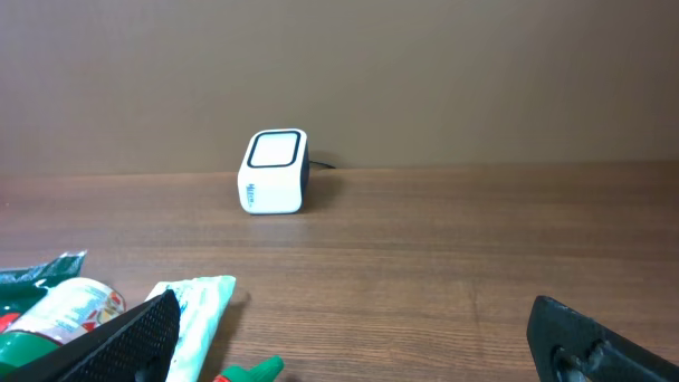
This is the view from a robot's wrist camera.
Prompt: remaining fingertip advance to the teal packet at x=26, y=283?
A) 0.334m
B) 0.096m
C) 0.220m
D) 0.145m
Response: C

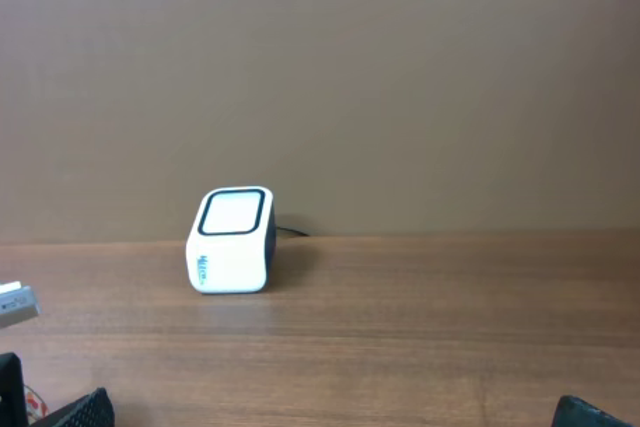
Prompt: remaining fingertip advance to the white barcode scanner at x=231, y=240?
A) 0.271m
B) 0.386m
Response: B

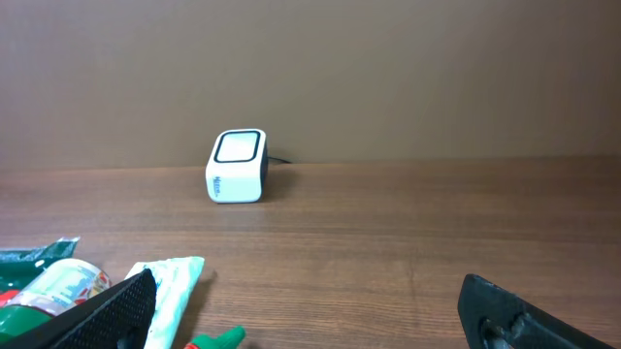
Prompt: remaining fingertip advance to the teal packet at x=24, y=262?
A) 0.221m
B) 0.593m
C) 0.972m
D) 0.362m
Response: A

